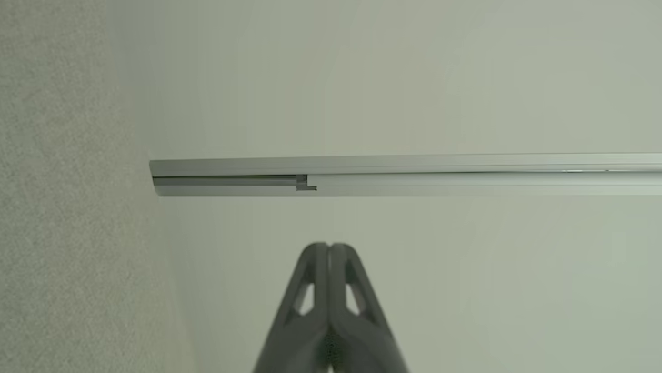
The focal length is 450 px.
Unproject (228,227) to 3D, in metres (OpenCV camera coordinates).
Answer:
(-0.179, 0.073, 0.782)

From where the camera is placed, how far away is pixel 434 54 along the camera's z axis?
66.2 centimetres

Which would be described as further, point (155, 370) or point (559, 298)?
point (559, 298)

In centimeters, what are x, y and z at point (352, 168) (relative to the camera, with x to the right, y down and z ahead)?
(3.6, -2.9, 73.4)

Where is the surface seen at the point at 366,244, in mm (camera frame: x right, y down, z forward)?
(64, 101, 776)

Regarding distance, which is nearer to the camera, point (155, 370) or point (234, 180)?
point (155, 370)

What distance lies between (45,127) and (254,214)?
0.522 m

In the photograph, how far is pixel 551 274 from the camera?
2.587ft

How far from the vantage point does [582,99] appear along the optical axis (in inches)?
26.72

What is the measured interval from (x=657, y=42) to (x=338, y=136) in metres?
0.485

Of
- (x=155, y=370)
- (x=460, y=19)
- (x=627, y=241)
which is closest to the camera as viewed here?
(x=155, y=370)

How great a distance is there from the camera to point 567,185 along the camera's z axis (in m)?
0.724

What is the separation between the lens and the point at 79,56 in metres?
0.306

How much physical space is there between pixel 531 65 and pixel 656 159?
0.270 metres

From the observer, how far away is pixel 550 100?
0.680 m

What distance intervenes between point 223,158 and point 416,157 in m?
0.313

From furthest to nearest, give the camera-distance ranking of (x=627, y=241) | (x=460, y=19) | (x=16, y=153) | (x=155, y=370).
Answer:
(x=627, y=241)
(x=460, y=19)
(x=155, y=370)
(x=16, y=153)

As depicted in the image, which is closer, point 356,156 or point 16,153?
point 16,153

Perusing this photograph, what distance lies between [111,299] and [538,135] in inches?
25.28

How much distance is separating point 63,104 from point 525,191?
2.194ft

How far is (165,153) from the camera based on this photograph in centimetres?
73.2

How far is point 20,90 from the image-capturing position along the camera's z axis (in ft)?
0.781

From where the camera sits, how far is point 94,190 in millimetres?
307
